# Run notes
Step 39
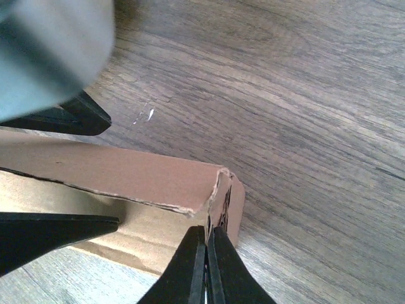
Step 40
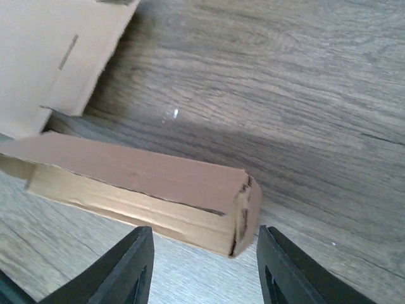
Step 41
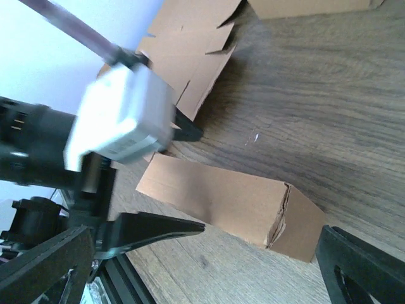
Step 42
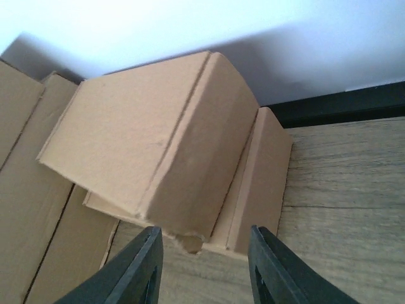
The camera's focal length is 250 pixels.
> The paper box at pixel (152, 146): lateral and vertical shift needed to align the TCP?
2.7 centimeters left and 2.1 centimeters up.
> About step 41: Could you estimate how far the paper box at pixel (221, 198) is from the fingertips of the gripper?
roughly 11.9 centimeters
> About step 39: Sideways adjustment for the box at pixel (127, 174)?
Estimate: 3.1 centimeters left.
